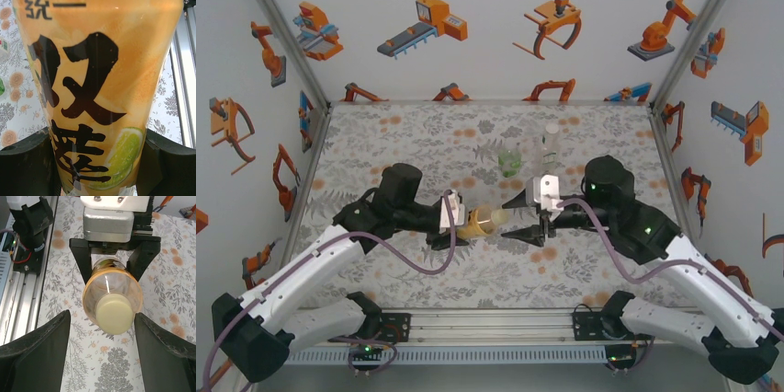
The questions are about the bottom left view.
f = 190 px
Measured sideways from the fingers, the position of the pale yellow cap at 114,314 is ten millimetres to the right.
